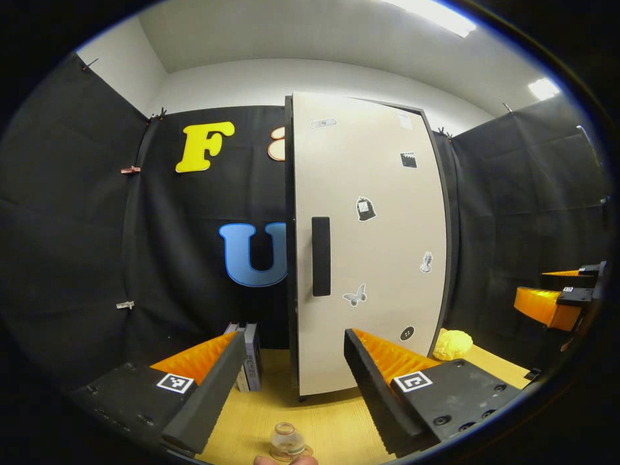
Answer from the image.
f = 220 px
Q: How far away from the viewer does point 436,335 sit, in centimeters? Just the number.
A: 40.2
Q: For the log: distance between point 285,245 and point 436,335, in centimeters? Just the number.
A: 66.8
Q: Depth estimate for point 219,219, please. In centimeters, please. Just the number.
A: 84.3
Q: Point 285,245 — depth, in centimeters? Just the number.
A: 86.5
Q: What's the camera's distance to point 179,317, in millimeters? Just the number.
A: 786
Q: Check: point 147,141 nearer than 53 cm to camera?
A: Nope
